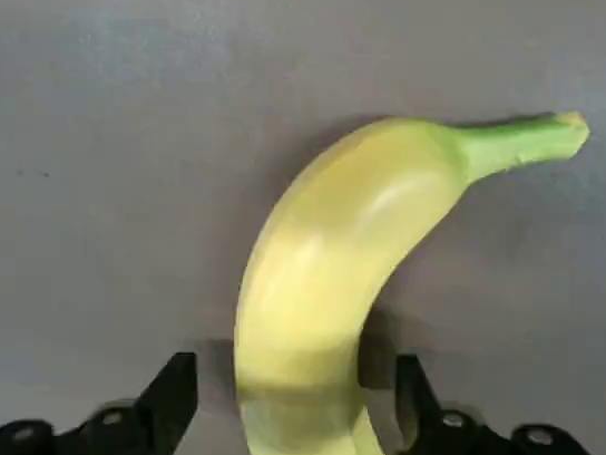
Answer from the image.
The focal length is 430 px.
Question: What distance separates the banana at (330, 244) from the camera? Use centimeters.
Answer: Close to 11.5 cm.

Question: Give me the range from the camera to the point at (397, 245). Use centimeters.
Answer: 11.7 cm or so.

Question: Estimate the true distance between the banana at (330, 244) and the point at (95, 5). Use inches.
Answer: Best guess: 4.2 in.

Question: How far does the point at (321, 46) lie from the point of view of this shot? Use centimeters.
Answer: 13.2 cm, roughly.

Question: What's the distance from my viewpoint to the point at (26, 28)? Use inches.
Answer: About 5.7 in from the camera.

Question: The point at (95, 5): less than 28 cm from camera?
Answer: Yes

